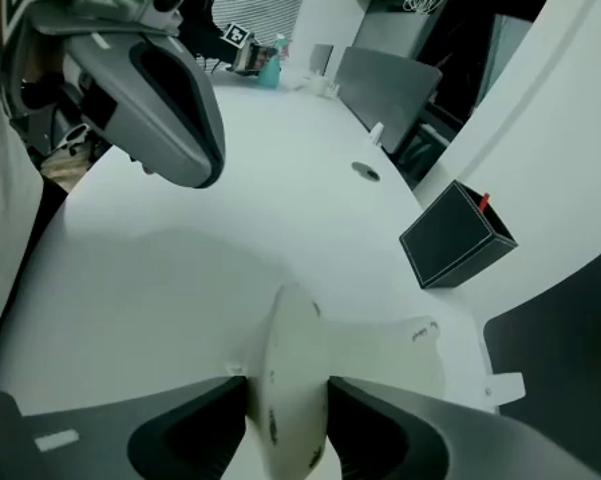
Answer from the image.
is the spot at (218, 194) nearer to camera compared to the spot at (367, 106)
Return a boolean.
True
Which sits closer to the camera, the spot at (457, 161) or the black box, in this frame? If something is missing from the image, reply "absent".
The black box.
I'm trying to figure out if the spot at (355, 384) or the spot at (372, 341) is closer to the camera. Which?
The spot at (355, 384).
